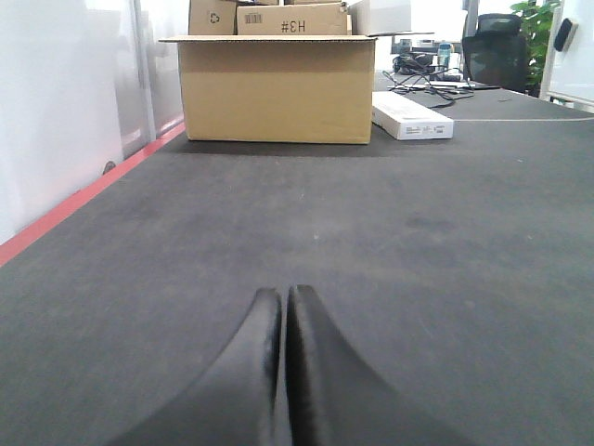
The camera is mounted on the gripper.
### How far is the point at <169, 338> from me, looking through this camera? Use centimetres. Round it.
The depth is 41 centimetres.

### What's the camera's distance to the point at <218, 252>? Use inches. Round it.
Depth: 23 inches.

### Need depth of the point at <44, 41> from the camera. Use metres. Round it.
0.75 metres, roughly.

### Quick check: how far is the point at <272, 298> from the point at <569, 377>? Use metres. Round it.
Estimated: 0.36 metres.

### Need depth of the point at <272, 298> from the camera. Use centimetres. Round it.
The depth is 11 centimetres.

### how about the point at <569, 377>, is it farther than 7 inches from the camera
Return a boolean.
True

